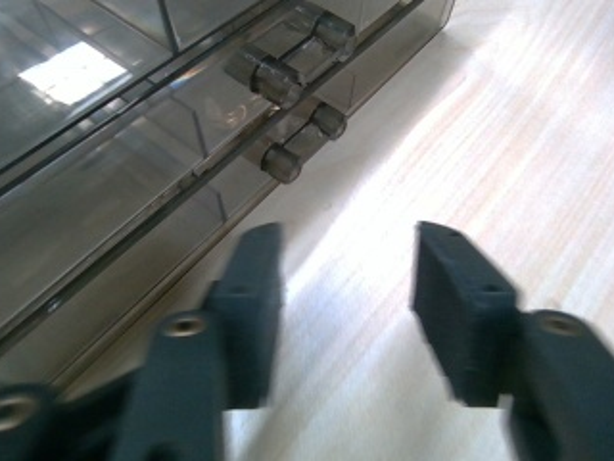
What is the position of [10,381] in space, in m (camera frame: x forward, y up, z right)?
(0.105, -0.038, -0.075)

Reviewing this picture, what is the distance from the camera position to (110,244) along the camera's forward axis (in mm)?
106

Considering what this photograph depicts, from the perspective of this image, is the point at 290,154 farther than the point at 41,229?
Yes

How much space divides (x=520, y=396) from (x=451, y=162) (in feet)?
0.379

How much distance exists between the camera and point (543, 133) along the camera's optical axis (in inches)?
7.02

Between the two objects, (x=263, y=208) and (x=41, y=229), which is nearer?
(x=41, y=229)

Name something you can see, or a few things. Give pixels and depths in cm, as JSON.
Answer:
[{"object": "box", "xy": [94, 145], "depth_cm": 8.4}]

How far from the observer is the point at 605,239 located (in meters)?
0.156

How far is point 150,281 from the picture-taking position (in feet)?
0.433

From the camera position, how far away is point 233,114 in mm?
114

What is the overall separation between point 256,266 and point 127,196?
0.131 feet

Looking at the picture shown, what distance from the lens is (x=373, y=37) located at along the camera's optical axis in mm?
153

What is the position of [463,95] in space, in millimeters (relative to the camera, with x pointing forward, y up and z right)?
(186, 61, 70)

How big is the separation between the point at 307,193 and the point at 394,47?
0.074 meters

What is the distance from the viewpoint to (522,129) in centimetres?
17.8

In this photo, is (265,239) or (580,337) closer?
(580,337)

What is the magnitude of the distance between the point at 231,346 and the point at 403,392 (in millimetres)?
73

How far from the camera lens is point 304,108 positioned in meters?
0.142
